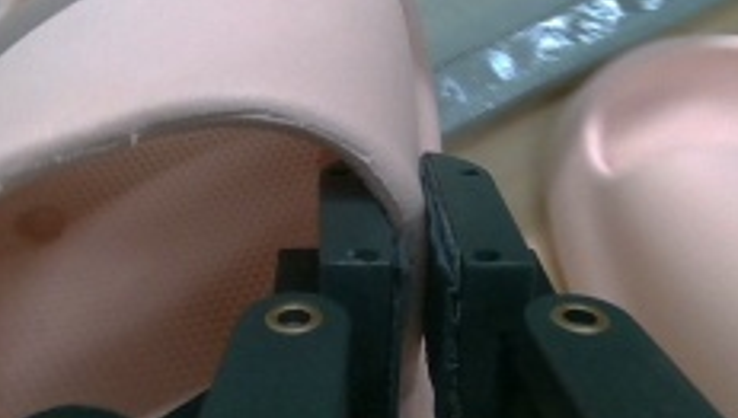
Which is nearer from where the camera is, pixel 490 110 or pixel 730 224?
pixel 730 224

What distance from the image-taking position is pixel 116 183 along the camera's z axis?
14.5cm

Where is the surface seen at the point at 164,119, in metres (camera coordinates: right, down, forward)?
(-0.025, -0.011, 0.085)

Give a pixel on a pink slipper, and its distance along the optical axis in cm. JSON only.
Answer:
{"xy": [158, 113], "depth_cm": 8.4}

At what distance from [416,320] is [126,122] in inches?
1.89

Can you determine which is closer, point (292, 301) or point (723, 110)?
point (292, 301)

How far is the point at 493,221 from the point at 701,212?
8.4 cm

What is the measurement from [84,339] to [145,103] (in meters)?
0.067

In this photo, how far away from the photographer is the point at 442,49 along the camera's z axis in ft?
0.824

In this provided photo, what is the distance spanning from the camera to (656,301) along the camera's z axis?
0.528ft

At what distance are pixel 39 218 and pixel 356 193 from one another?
0.241ft

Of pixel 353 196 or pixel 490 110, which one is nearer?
pixel 353 196

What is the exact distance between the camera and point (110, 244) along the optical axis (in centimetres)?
14.1

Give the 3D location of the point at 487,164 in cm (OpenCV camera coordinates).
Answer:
(3.9, -1.5, 22.8)

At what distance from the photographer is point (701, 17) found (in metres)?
0.256

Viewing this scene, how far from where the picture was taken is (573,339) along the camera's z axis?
7.3cm

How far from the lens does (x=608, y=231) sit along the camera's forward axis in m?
0.177

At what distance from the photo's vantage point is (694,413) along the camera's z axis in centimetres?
6.2
